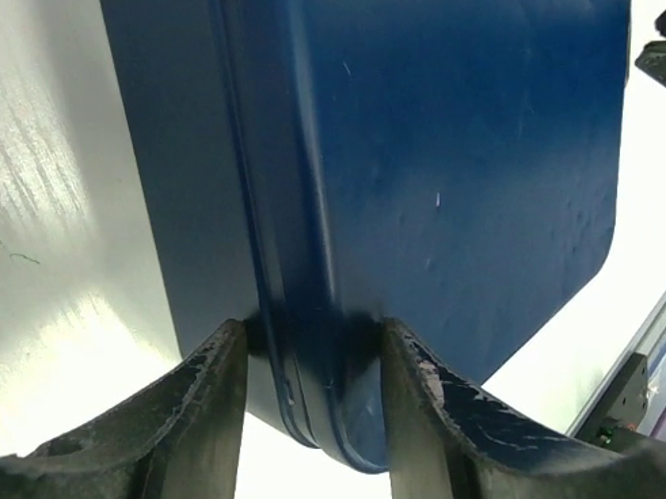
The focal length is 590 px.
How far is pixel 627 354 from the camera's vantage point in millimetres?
494

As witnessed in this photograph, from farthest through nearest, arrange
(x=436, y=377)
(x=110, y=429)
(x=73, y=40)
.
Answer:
1. (x=73, y=40)
2. (x=436, y=377)
3. (x=110, y=429)

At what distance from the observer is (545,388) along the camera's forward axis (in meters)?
0.386

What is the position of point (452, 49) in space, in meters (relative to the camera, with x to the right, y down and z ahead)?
(0.030, -0.050, 0.147)

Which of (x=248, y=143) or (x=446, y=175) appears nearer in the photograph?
(x=248, y=143)

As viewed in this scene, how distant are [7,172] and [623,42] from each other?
0.218 m

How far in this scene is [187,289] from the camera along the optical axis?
15.4cm

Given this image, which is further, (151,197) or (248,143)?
(151,197)

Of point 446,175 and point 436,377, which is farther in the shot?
point 446,175

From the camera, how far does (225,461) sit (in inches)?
4.47

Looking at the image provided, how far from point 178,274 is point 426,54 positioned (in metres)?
0.084

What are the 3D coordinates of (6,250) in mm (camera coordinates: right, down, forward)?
(-81, 0, 143)

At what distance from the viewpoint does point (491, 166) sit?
16.9 cm

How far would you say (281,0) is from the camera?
0.353 feet

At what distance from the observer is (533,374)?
36.9 cm

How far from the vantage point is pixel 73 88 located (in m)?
0.148

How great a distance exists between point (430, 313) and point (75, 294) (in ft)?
0.316

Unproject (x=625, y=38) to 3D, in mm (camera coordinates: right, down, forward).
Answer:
(113, -81, 227)

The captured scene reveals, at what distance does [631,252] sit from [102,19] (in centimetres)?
42.2

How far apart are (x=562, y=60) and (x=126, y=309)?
0.157m

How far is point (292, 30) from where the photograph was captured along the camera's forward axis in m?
0.110

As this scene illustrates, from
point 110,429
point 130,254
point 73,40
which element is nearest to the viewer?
point 110,429
